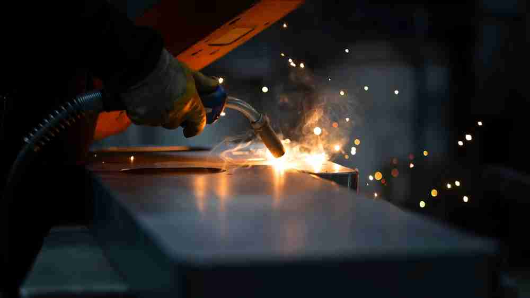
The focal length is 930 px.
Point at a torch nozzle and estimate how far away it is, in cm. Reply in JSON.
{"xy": [258, 125], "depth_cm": 162.4}
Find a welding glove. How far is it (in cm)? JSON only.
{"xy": [170, 97], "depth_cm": 142.9}
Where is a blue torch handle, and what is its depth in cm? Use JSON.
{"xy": [214, 104], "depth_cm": 156.0}
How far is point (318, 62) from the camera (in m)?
2.070
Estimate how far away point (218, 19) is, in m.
1.640
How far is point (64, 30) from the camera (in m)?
1.389
